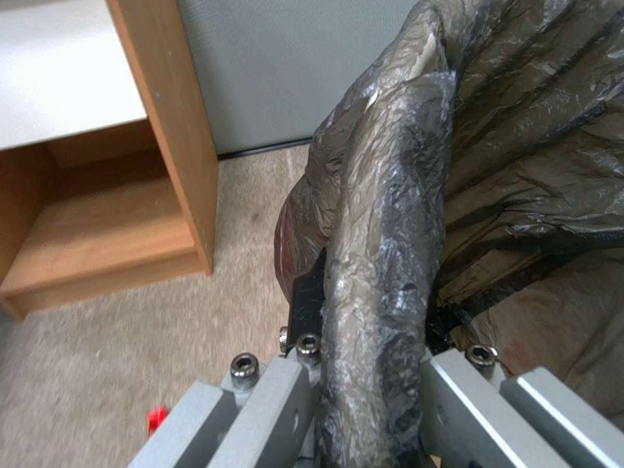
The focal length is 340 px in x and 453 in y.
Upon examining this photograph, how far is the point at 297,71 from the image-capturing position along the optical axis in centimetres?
73.9

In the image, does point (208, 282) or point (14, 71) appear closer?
point (14, 71)

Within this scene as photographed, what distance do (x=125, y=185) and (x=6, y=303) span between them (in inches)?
10.14

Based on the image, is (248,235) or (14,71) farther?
(248,235)

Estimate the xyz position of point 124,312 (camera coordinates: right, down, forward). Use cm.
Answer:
(-33.7, 10.7, 61.3)

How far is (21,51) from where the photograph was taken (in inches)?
13.25

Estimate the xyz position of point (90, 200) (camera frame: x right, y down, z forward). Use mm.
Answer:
(-467, -53, 721)

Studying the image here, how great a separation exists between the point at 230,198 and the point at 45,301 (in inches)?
14.78

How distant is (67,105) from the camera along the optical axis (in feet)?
1.255

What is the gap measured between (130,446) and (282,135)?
1.904 ft

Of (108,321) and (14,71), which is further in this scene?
(108,321)

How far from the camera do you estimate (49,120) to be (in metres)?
0.388

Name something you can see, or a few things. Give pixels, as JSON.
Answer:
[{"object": "folded black liner", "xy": [386, 278]}]

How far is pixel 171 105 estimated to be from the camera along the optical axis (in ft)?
1.756

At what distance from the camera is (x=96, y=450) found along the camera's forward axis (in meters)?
0.479

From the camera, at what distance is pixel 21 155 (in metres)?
0.688

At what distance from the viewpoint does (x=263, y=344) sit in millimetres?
568

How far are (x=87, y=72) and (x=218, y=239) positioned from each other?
0.378 meters
